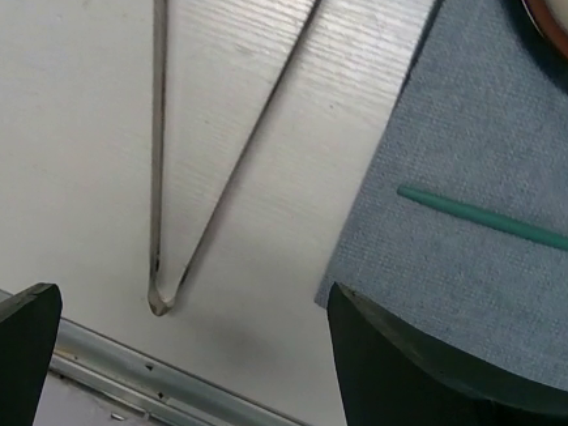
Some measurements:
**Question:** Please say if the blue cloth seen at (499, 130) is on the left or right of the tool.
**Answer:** right

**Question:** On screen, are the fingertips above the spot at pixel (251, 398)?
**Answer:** yes

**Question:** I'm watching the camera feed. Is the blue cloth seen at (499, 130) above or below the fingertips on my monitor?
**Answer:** above

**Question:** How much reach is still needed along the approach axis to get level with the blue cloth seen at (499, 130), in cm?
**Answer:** about 14.7 cm

